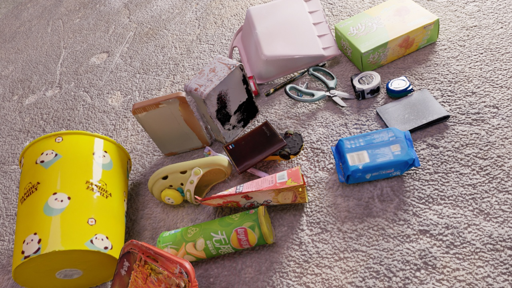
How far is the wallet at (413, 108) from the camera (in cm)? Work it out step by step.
Edge pixels: (386, 125), (439, 103)
Actual span across the view ≈ 12.3 cm
Span in pixels = √((439 − 386)² + (125 − 103)²) = 57 px
Focal length ≈ 370 px
Depth = focal length × actual span / span in pixels = 370 × 12.3 / 57 = 79.8 cm
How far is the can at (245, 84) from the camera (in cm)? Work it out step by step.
Edge pixels: (216, 86), (258, 94)
Actual span across the view ≈ 11.6 cm
Span in pixels = √((258 − 216)² + (94 − 86)²) = 43 px
Depth = focal length × actual span / span in pixels = 370 × 11.6 / 43 = 99.8 cm
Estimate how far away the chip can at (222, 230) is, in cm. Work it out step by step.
Edge pixels: (158, 248), (270, 218)
Actual span across the view ≈ 22.0 cm
Span in pixels = √((270 − 158)² + (248 − 218)²) = 116 px
Depth = focal length × actual span / span in pixels = 370 × 22.0 / 116 = 70.2 cm
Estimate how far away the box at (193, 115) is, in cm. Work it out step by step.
Edge pixels: (147, 134), (247, 76)
Actual span across the view ≈ 27.2 cm
Span in pixels = √((247 − 147)² + (134 − 76)²) = 116 px
Depth = focal length × actual span / span in pixels = 370 × 27.2 / 116 = 86.8 cm
